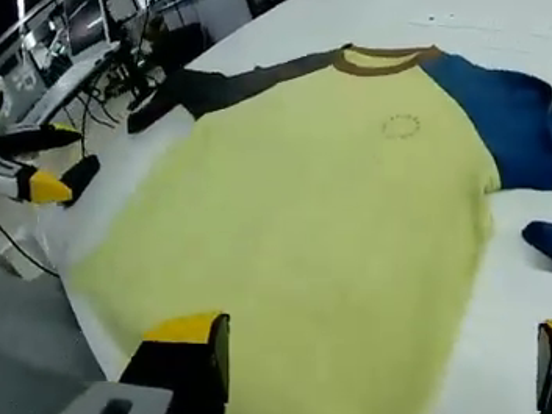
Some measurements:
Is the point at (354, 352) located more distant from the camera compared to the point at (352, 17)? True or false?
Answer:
False.
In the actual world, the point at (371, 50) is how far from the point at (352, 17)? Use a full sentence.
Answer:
As the crow flies, the point at (371, 50) to the point at (352, 17) is 18.5 centimeters.
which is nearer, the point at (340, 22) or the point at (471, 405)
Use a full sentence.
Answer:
Looking at the point at (340, 22) and the point at (471, 405), the camera sits closer to the point at (471, 405).
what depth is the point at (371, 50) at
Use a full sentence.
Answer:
As far as I can tell, the point at (371, 50) is 36.9 centimeters from the camera.
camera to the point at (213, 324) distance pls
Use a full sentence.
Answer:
The point at (213, 324) is at a depth of 10.6 centimeters.
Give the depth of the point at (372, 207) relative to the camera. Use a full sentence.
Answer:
Seen from the camera, the point at (372, 207) lies at a depth of 22.1 centimeters.
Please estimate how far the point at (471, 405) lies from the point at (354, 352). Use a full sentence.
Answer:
A straight line from the point at (471, 405) to the point at (354, 352) would be 6.9 centimeters long.
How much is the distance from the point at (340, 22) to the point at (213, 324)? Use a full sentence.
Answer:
The real-world distance between the point at (340, 22) and the point at (213, 324) is approximately 54.4 centimeters.
